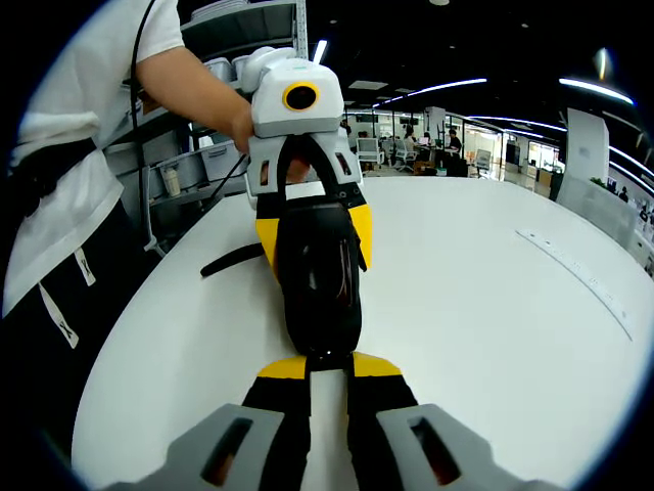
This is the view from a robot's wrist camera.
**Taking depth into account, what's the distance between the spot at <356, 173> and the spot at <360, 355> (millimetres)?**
approx 140 millimetres

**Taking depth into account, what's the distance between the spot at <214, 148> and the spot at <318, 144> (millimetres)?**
approx 1307 millimetres

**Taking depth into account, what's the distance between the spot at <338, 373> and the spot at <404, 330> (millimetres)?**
approx 56 millimetres

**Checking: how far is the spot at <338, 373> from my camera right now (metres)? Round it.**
Estimated at 0.11 metres.

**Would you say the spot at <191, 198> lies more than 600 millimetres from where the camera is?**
yep

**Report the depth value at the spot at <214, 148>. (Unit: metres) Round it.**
Estimated at 1.10 metres.

